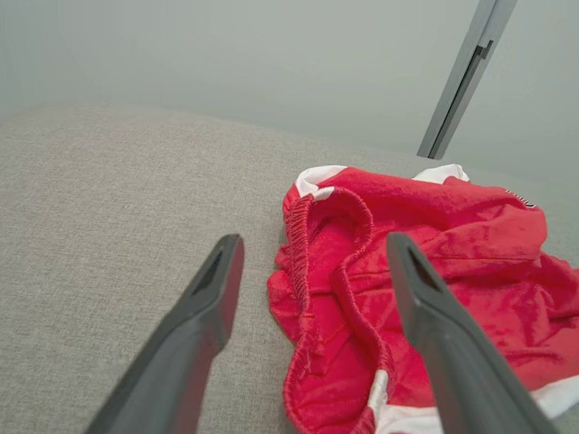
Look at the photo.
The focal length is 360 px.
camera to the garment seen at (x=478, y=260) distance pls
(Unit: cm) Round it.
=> 25 centimetres
